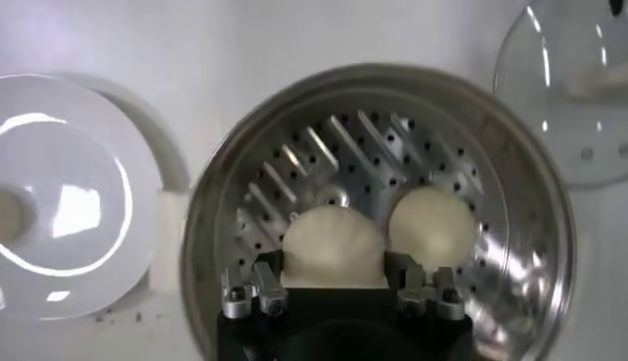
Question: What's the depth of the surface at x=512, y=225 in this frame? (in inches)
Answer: 11.5 in

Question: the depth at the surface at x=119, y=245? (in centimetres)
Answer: 43.7 cm

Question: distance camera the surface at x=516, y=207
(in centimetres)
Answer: 28.6 cm

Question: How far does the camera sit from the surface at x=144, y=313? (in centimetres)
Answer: 45.5 cm

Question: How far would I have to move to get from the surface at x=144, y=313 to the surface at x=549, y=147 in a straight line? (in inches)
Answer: 24.5 in

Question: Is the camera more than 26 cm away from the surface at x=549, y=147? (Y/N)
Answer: Y

